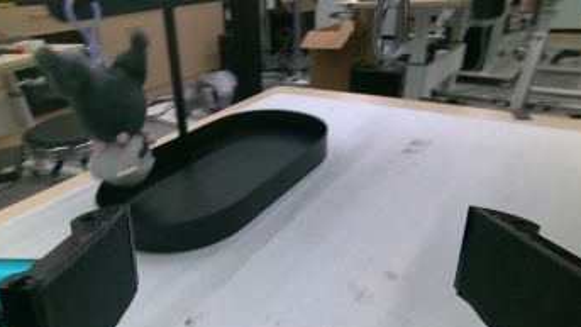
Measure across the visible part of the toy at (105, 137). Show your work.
True span ≈ 9.9 cm
Edge pixels: (93, 65), (113, 184)
Span in the image = √((113 − 93)² + (184 − 65)²) = 121 px
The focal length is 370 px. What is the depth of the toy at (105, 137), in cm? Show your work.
Depth = focal length × true span / span in the image = 370 × 9.9 / 121 = 30.3 cm
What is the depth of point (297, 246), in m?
0.30
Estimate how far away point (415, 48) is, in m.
1.87
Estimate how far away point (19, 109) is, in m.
1.67
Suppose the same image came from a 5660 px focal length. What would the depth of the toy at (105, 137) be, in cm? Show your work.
Depth = focal length × true span / span in the image = 5660 × 9.9 / 121 = 463.1 cm
